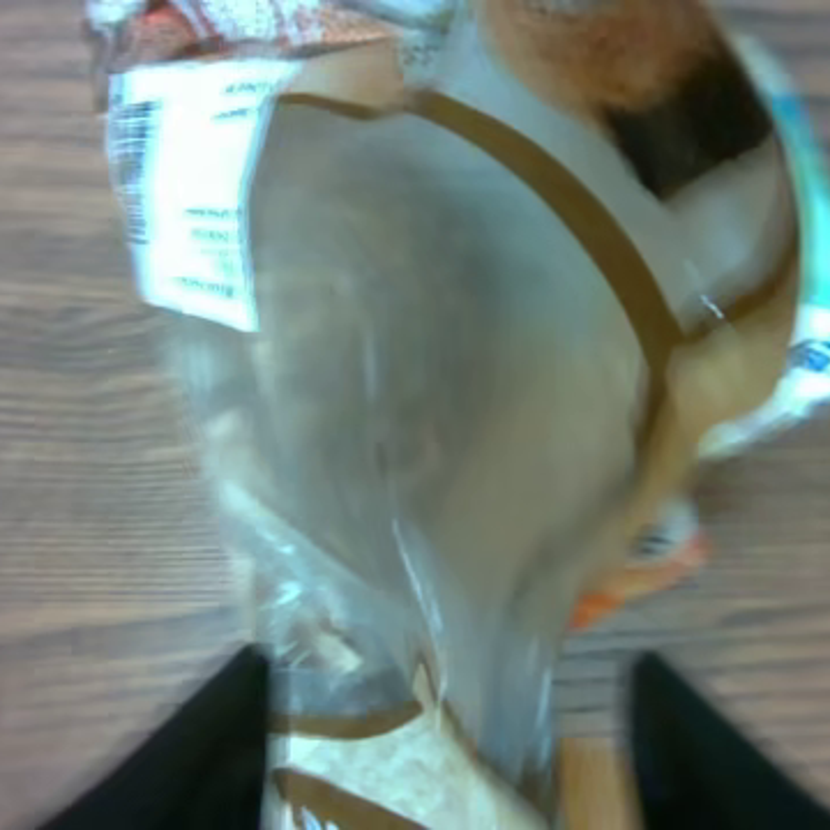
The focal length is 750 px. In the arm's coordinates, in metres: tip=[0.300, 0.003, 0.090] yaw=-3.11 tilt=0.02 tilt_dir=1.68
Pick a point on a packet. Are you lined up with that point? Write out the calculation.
Packet: pixel (485, 254)
Spot straight below the gripper: (472, 409)
Offset right in the image ≈ 0.003 m
Offset up in the image ≈ 0.034 m
Image right, in the arm's axes = (cos(yaw), sin(yaw)) = (cos(-3.11), sin(-3.11)) = (-1.000, -0.032)
Image up, in the arm's axes = (-sin(yaw), cos(yaw)) = (0.032, -1.000)
Move = offset right × image right + offset up × image up = 0.003 × (-1.000, -0.032) + 0.034 × (0.032, -1.000) = (-0.002, -0.034) m
New position = tip + move = (0.300, 0.003) + (-0.002, -0.034) = (0.298, -0.031) m
Length of the move = √((-0.002)² + (-0.034)²) = 0.034 m
Lined up (within 0.02 m)? 0.034 ≥ 0.02, so no
